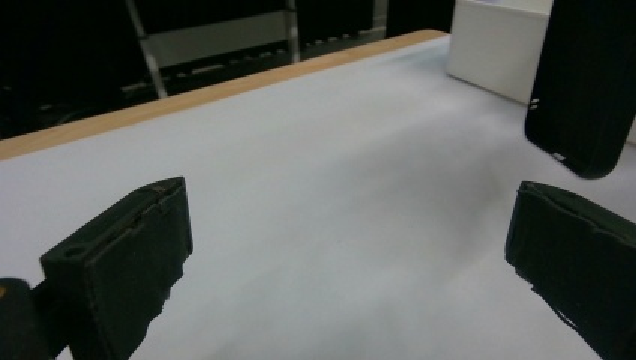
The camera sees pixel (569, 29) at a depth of 17.2 centimeters.
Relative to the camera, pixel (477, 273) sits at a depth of 20.4 centimeters.
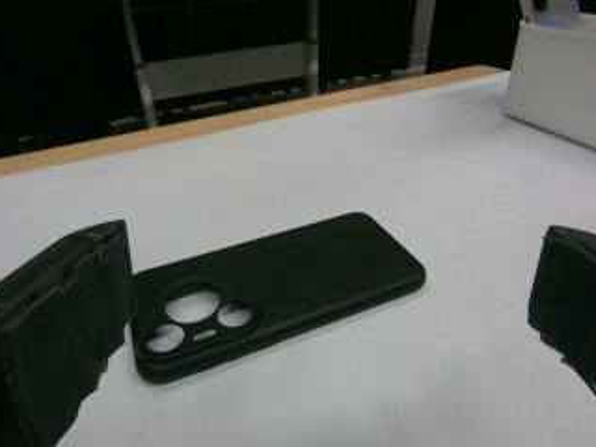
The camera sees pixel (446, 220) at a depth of 29.3 centimeters.
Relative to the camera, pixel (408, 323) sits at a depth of 21.7 centimeters.
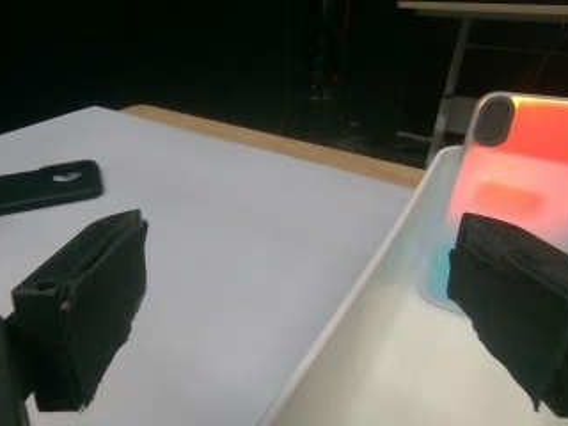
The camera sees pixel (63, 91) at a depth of 127.4 centimeters.
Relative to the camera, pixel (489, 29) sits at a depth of 149.6 centimeters.
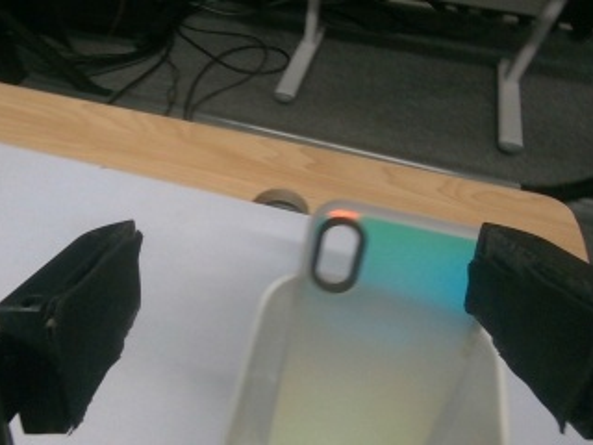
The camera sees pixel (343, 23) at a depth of 175.4 centimeters.
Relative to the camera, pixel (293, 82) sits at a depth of 142.8 centimeters.
